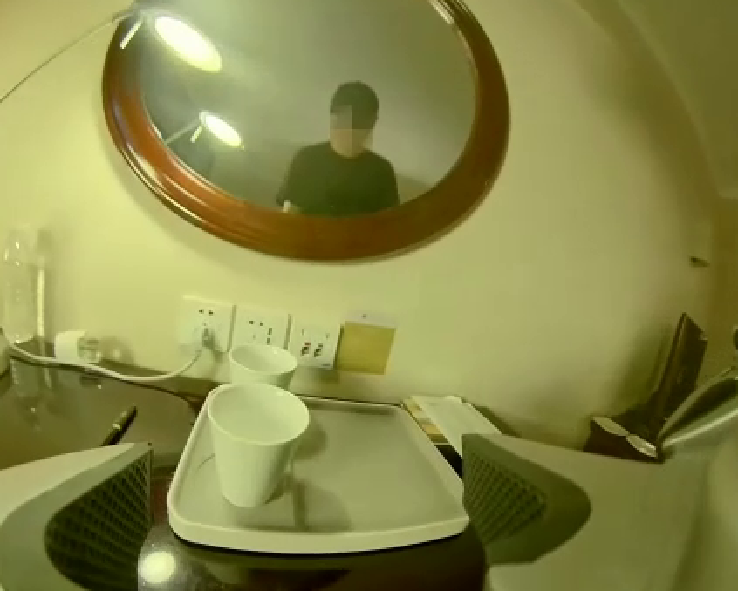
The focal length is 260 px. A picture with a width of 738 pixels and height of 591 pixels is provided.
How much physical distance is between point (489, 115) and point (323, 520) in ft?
2.402

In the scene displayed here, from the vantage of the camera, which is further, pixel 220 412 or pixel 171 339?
pixel 171 339

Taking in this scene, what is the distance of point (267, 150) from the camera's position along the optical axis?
0.379 meters

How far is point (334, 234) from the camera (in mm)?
419

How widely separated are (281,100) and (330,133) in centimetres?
10.2

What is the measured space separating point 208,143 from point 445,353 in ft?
1.935

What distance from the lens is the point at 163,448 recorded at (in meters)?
0.209

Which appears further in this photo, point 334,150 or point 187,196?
point 334,150

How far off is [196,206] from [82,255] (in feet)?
0.798

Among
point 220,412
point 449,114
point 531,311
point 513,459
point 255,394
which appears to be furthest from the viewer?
point 531,311

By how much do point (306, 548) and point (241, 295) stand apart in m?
0.364

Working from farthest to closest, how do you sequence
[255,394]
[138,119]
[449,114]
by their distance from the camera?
[449,114] > [138,119] > [255,394]

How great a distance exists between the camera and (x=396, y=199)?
1.495 feet

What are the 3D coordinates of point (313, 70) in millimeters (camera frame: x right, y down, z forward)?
(-78, -401, 383)

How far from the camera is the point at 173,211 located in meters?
0.328

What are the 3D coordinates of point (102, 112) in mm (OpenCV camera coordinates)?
(-450, -351, 267)

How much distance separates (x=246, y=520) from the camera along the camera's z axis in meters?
0.163

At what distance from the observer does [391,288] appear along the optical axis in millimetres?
490

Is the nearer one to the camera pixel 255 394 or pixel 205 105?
pixel 255 394

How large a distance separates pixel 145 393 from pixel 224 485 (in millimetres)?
234

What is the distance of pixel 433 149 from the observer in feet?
1.551

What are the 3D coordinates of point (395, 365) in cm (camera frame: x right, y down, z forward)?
(5.4, 13.7, 51.4)

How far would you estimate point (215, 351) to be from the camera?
396 millimetres
